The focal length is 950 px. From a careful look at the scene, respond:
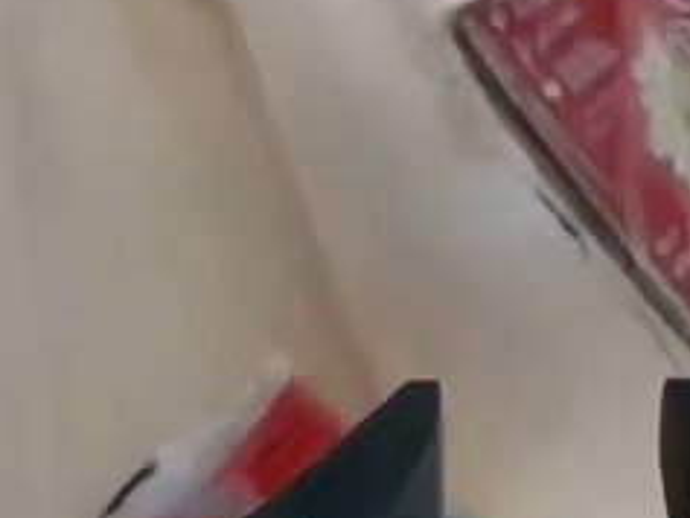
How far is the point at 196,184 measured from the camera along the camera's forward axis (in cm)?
27.8

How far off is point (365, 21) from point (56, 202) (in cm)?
14.5

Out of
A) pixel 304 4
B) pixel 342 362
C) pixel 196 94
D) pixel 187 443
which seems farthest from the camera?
pixel 304 4

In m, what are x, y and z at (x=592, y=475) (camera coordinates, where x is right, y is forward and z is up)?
(0.072, 0.269, -0.063)

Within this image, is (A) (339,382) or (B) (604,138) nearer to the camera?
(B) (604,138)

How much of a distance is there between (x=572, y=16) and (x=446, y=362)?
0.106 meters

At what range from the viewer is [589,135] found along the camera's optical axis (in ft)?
0.670

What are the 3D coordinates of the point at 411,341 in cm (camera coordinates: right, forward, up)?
(2.0, 27.4, -2.4)

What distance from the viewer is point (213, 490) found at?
0.227 metres

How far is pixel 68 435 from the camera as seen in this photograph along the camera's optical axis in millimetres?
223

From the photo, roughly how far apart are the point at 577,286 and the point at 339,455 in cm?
24.1

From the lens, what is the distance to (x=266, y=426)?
0.242 metres

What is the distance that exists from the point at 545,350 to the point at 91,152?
145mm

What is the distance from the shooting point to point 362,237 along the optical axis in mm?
290

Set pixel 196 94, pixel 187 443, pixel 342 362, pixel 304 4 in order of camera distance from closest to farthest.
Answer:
pixel 187 443, pixel 342 362, pixel 196 94, pixel 304 4

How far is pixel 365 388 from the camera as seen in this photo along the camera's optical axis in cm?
25.8

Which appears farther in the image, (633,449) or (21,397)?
(633,449)

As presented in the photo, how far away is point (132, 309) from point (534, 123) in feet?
0.369

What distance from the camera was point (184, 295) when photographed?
0.256 metres

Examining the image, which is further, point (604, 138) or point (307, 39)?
point (307, 39)

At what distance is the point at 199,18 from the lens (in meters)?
0.319

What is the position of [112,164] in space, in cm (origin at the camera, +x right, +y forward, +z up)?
(-6.3, 27.2, 2.6)

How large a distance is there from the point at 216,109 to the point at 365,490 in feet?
0.768
